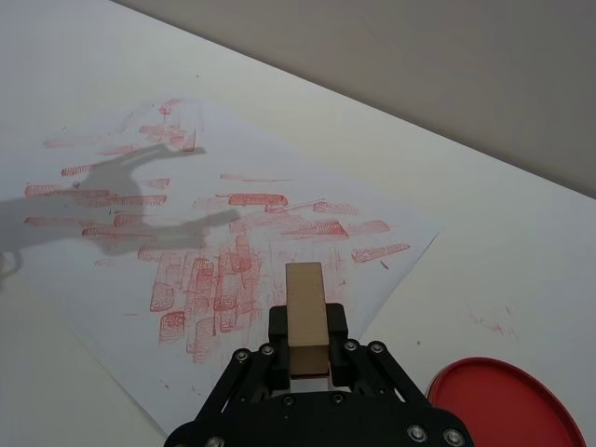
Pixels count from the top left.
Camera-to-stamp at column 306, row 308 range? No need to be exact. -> 16 cm
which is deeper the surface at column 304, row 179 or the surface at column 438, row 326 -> the surface at column 304, row 179
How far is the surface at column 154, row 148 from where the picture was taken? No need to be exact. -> 31 cm
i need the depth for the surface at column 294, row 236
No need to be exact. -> 25 cm
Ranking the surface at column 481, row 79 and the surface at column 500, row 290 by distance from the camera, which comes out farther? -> the surface at column 481, row 79
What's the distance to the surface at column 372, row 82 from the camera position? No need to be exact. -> 39 cm
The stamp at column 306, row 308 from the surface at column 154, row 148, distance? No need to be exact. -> 22 cm
